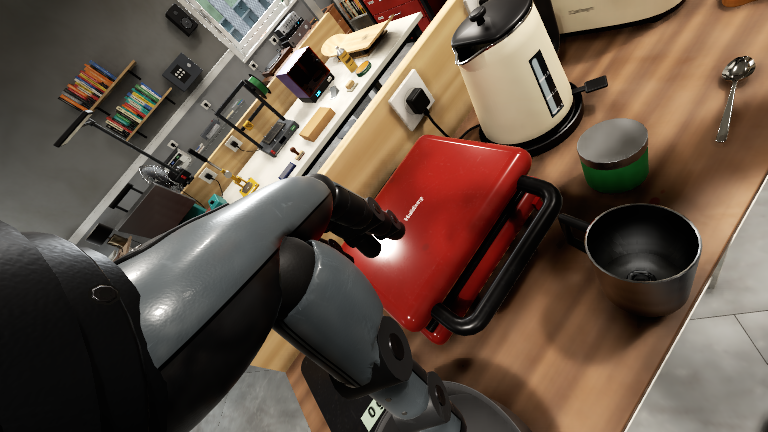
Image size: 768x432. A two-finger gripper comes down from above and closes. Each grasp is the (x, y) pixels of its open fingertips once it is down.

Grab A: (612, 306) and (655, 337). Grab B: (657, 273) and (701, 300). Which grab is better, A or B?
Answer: B

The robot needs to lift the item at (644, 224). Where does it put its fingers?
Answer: [[657, 271], [707, 298]]

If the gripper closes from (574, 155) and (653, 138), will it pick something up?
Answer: Yes

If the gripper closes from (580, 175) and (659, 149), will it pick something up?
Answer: Yes

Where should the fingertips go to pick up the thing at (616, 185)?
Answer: [[573, 162], [658, 146]]

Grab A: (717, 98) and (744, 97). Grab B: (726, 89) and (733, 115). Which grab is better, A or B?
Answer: A

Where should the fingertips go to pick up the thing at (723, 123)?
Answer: [[713, 107], [747, 104]]

